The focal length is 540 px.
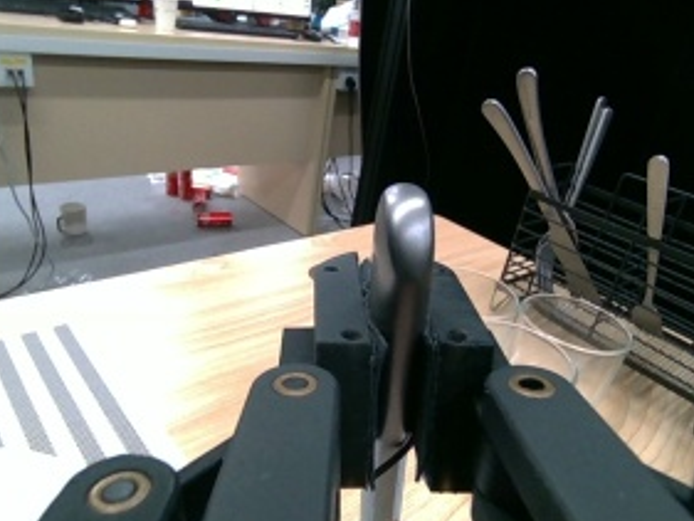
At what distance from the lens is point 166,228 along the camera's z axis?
6.866 feet

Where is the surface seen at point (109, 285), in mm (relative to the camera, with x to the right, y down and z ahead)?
(-213, 22, 474)

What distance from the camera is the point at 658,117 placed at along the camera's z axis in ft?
3.735

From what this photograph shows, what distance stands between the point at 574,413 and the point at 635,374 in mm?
469

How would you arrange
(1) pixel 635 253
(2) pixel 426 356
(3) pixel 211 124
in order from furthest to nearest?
(3) pixel 211 124, (1) pixel 635 253, (2) pixel 426 356

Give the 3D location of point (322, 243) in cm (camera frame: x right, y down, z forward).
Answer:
(-2.9, -2.0, 62.0)

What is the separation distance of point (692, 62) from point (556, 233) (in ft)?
2.780

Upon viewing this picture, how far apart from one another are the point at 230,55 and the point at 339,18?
2.367ft

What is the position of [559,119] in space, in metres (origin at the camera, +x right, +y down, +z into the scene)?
(0.515, -0.341, 1.320)

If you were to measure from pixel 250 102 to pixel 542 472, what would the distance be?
1860 millimetres

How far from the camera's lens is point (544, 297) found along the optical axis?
1.308ft

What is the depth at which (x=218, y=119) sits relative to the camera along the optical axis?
1749mm

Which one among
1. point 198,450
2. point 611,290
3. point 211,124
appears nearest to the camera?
point 198,450

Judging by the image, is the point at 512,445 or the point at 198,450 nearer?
the point at 512,445

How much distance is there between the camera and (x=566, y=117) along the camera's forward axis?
1302 millimetres

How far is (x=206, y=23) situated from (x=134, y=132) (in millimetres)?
561

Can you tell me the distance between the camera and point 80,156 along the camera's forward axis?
1508 mm

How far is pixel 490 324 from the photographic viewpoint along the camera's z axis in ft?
1.149

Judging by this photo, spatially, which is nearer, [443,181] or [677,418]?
[677,418]

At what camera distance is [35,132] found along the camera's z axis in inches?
55.31

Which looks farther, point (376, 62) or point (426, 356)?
point (376, 62)

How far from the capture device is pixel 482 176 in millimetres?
1538

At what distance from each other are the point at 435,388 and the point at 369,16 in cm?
165.9
